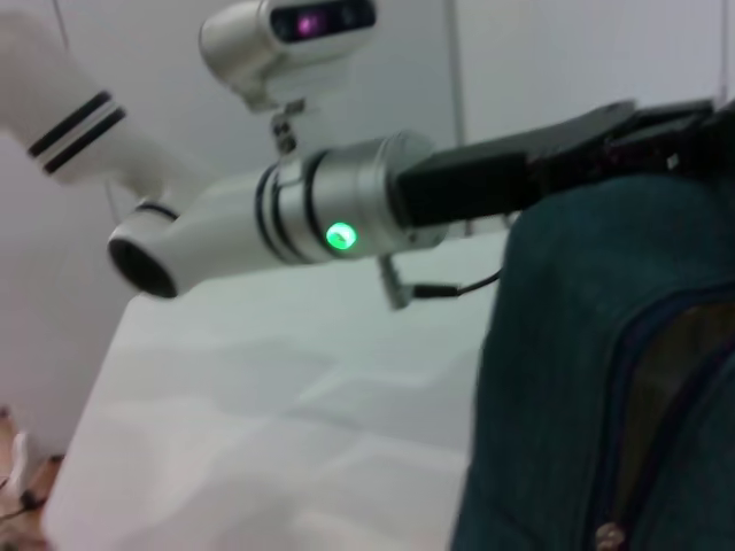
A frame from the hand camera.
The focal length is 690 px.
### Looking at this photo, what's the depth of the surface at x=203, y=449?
about 43.7 cm

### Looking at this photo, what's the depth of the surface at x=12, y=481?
about 154.5 cm

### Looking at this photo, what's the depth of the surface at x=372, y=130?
about 115.7 cm

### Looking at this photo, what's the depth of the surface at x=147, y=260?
about 40.5 cm

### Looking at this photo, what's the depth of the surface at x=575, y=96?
about 82.2 cm

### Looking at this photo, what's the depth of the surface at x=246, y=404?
about 47.8 cm

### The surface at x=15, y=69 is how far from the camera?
about 37.1 cm

